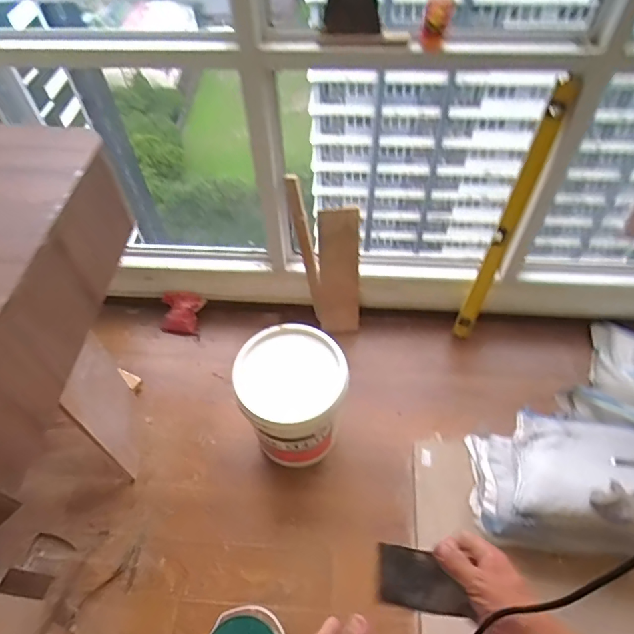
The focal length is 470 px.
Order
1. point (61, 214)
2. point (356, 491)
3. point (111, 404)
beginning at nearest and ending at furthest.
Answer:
point (61, 214)
point (111, 404)
point (356, 491)

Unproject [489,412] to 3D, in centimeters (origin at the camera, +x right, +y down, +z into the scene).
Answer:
(58.8, 32.7, 159.2)

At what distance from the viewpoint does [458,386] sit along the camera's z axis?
5.337 ft

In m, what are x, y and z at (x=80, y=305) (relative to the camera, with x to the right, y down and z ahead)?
(-0.513, -0.024, 1.012)

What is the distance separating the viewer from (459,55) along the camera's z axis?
1016 millimetres

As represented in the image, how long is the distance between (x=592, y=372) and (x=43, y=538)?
5.733ft

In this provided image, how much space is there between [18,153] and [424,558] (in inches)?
44.49

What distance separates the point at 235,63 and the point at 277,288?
2.438ft

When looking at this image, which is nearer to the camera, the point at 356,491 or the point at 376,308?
the point at 356,491

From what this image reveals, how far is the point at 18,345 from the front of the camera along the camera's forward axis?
2.712ft

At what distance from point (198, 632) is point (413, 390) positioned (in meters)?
0.932

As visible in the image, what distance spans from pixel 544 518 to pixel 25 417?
3.932 ft

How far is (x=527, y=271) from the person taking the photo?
1.573 meters

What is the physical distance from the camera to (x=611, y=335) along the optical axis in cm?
156.7

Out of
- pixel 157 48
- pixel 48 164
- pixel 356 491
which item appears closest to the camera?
pixel 48 164

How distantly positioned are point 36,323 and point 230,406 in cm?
76.0

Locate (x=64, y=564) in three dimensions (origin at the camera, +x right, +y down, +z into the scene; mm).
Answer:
(-700, 685, 1293)

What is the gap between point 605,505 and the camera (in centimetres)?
110.5

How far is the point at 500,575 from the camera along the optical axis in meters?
0.496

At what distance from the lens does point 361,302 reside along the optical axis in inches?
65.01

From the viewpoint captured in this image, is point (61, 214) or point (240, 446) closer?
point (61, 214)

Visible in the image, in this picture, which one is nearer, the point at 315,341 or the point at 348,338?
the point at 315,341

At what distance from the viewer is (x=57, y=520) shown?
4.395ft
